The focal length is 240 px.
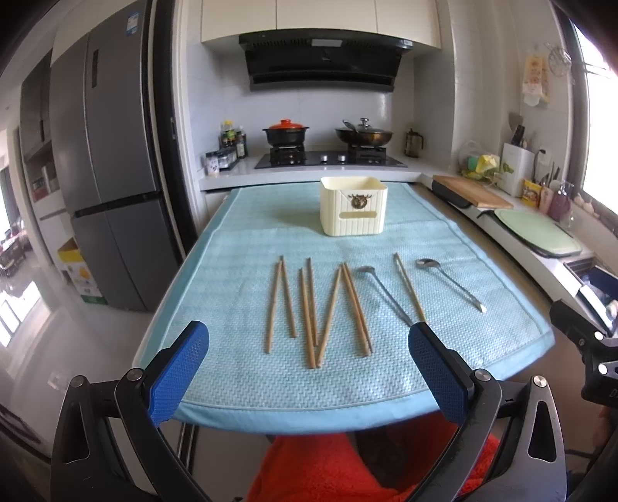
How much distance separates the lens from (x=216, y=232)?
2.099 feet

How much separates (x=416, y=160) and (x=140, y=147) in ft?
4.833

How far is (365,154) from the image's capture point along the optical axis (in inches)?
45.53

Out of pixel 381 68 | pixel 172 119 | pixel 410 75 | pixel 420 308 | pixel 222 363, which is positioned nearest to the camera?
pixel 222 363

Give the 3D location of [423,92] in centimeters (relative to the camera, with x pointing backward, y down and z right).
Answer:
(-110.8, -102.4, 73.0)

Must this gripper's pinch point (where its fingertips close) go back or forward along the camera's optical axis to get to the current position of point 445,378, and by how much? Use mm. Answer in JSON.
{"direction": "back", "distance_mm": 59}

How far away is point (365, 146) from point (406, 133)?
1.688 ft

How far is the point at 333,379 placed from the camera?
0.285 m

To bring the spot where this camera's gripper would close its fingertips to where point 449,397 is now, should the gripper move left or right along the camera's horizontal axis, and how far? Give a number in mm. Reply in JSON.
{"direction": "right", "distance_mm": 54}

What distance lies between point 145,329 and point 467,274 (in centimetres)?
164.6

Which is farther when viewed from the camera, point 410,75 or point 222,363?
point 410,75

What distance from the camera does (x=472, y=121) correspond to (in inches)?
35.03

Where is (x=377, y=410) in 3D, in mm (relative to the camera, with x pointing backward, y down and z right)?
(-250, 199, 90)

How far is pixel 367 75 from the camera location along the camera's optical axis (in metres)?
1.091

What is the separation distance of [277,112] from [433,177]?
101.3 centimetres

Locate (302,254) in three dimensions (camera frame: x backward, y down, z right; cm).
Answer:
(-54.2, -0.2, -1.1)

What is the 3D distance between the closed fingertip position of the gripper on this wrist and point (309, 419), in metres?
0.207

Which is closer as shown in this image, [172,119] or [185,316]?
[185,316]

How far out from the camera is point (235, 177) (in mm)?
964

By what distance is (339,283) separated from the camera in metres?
0.450

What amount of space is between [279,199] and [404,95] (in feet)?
3.980

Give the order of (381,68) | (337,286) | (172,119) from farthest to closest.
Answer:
1. (381,68)
2. (172,119)
3. (337,286)

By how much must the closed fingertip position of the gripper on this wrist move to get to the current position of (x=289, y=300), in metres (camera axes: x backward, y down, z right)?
(-0.288, 0.045, -0.030)

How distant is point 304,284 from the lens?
0.449m

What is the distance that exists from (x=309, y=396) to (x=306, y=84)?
1.476 m

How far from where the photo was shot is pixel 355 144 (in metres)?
1.124

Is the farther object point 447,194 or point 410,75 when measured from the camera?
point 410,75
